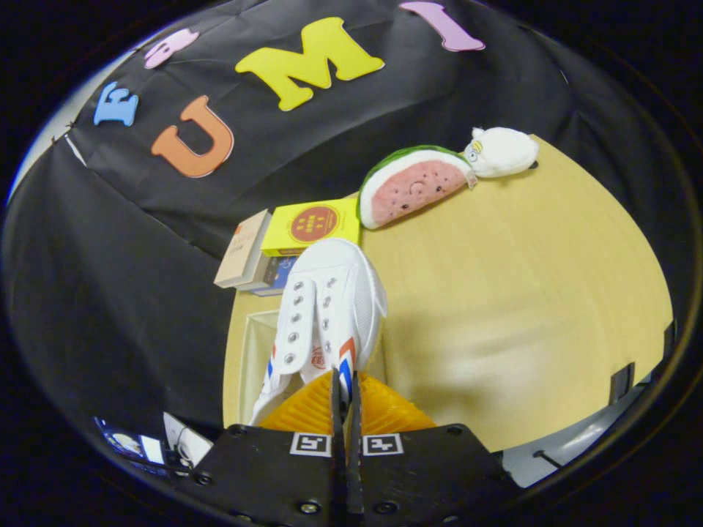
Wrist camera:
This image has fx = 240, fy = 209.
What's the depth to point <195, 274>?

92.1 cm

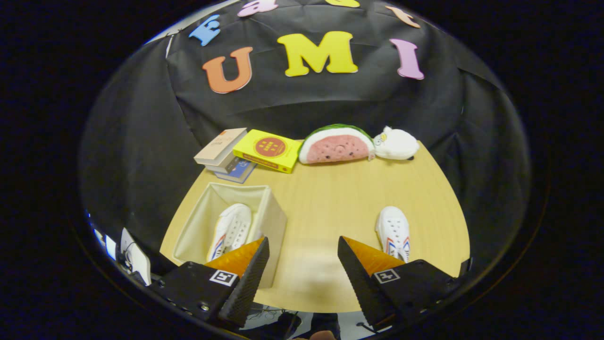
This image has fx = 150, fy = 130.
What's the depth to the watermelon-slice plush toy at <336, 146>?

54.0 cm

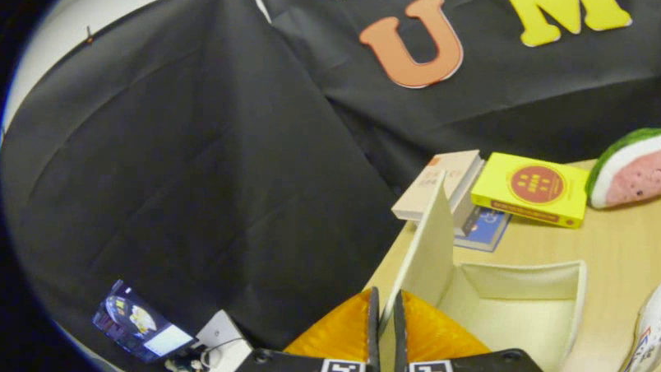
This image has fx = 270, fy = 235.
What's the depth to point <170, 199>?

80.1 cm

